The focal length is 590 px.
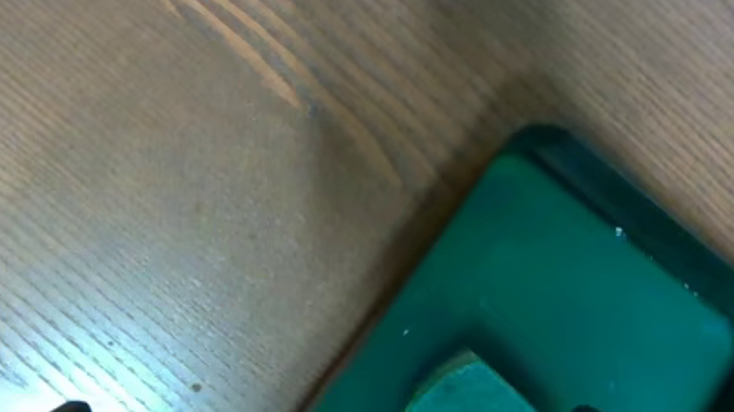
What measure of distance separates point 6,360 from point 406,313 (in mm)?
188

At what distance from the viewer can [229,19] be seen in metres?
0.290

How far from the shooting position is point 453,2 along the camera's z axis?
31.4cm

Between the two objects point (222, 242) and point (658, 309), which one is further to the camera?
point (658, 309)

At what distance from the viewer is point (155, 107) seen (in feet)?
0.916

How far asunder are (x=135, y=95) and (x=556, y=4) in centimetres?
22.4

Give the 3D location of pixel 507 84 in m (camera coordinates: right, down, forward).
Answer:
(0.073, -0.063, 0.315)

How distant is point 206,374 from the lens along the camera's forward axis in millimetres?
272

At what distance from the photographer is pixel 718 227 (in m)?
0.331

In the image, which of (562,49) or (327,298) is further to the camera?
(562,49)

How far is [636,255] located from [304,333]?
0.179 metres

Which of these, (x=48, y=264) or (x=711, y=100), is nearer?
(x=48, y=264)

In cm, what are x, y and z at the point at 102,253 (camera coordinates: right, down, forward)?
(-12.4, 2.2, 26.8)

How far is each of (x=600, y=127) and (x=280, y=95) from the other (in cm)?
17.0

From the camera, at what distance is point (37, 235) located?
26.3cm

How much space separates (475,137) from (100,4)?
19.6 cm

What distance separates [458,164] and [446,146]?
11mm

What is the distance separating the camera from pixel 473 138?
1.013 feet

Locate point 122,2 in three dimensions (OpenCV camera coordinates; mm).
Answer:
(-118, -98, 281)

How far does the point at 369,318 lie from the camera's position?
290 mm

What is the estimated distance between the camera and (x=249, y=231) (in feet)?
0.927
